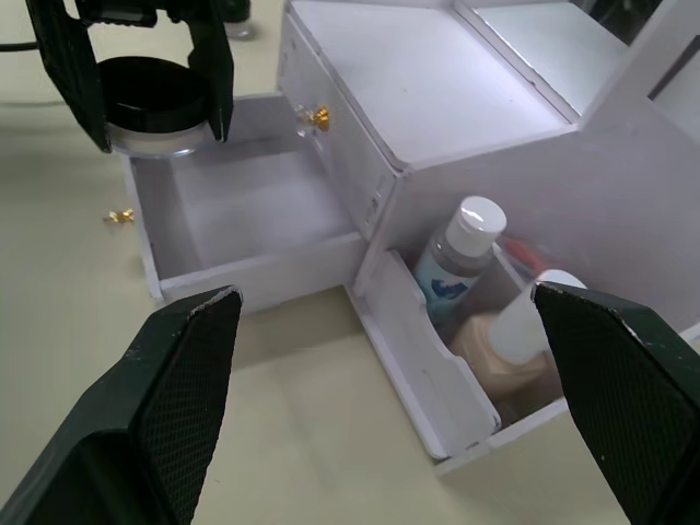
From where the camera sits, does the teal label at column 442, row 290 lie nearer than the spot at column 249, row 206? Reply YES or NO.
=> YES
